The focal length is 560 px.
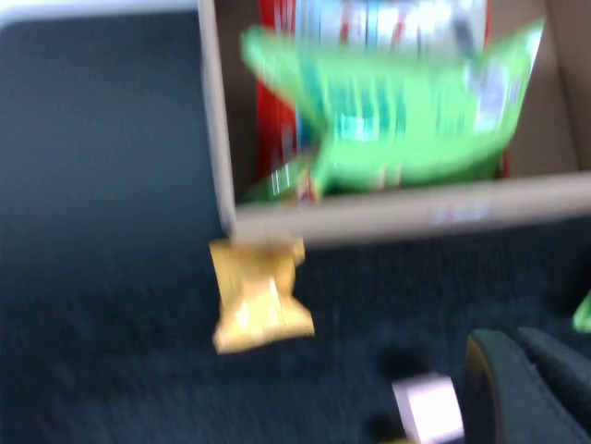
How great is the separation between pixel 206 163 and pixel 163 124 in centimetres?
4.7

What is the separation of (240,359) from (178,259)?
0.292 feet

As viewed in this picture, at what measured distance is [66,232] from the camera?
16.63 inches

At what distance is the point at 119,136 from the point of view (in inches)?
17.48

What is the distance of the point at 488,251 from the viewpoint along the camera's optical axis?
466mm

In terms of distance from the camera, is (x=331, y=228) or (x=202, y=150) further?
(x=202, y=150)

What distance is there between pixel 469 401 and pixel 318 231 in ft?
0.86

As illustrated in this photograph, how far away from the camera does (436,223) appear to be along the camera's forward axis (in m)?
0.42

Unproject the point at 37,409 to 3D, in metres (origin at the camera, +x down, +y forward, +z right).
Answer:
(0.127, 0.397, -0.180)

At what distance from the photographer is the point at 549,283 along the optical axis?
466mm

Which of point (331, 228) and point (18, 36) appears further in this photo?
point (18, 36)

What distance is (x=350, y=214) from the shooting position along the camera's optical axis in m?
0.32

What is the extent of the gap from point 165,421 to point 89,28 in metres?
0.32

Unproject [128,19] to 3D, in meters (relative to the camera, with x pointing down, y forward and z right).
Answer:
(-0.174, 0.466, -0.135)

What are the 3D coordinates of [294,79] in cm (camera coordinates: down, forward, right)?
(-7.8, 28.8, 0.1)

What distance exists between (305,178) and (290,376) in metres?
0.17

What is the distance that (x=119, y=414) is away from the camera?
15.69 inches

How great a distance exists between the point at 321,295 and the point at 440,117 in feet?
0.59

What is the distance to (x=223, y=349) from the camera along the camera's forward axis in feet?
1.37

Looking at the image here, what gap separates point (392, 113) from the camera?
304 mm

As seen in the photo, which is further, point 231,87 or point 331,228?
point 231,87
